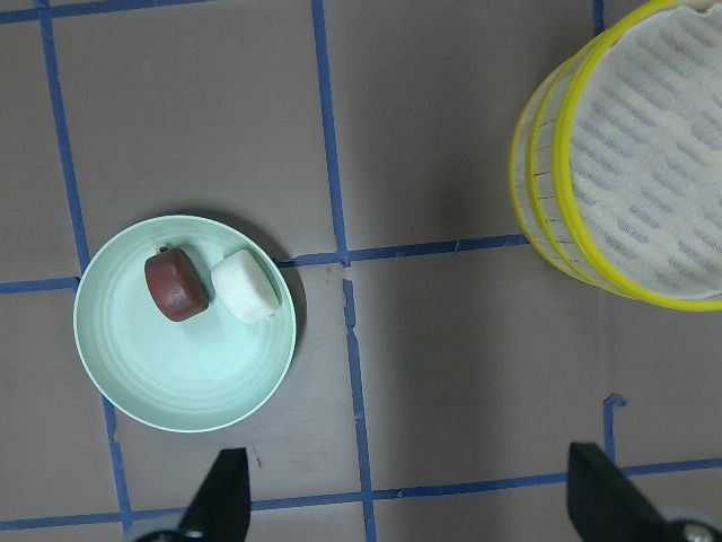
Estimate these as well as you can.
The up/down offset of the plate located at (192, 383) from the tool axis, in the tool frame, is 8.5 cm down.
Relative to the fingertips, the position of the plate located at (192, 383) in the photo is higher.
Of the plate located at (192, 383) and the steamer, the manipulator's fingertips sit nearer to the steamer.
